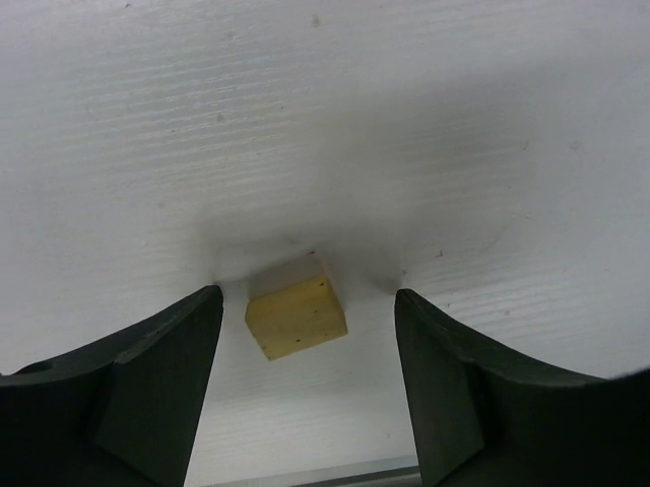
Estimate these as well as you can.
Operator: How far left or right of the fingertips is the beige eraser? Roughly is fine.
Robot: left by 5 millimeters
